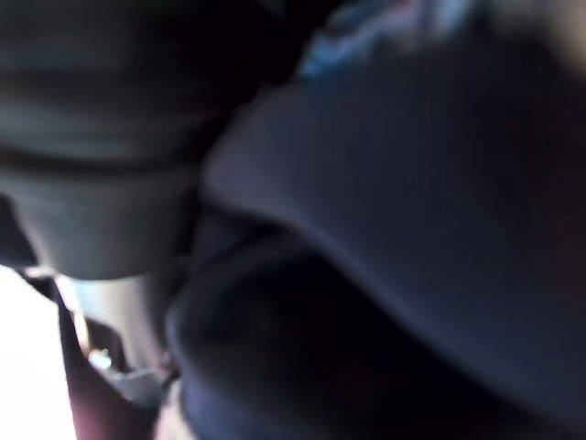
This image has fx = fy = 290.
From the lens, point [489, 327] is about 58mm away.
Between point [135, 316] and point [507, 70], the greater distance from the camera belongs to point [135, 316].
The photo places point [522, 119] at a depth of 61mm.
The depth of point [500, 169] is 61mm.
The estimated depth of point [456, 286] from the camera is 60mm.
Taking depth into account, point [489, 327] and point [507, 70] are 55mm apart.
